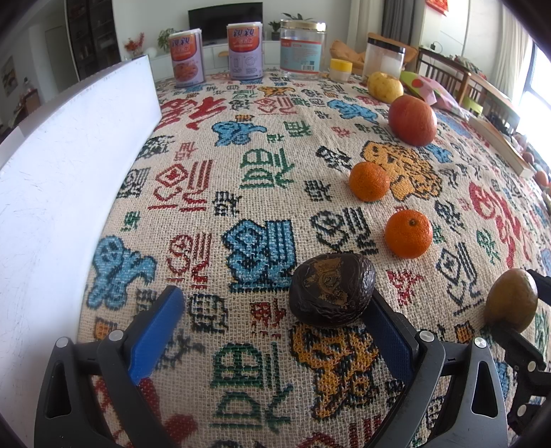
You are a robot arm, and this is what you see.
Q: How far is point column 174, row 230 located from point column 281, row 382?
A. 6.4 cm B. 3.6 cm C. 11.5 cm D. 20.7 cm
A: C
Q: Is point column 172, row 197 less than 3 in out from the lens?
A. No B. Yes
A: A
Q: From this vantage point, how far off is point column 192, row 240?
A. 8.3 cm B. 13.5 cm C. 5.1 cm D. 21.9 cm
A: B
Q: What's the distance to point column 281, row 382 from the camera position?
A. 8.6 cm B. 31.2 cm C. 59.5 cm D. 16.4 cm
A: A
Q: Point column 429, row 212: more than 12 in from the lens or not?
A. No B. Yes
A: A
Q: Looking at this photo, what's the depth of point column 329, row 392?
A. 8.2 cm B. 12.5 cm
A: A
